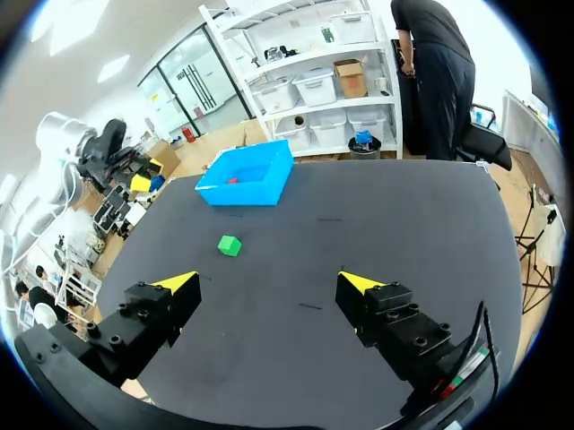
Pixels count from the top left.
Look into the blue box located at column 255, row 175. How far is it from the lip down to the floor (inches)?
Around 2.8 inches.
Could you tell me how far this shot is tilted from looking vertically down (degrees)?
Around 45 deg.
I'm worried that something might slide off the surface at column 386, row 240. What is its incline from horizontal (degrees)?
Around 0 deg.
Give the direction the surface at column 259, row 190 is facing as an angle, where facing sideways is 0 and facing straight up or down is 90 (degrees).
Around 2 deg.
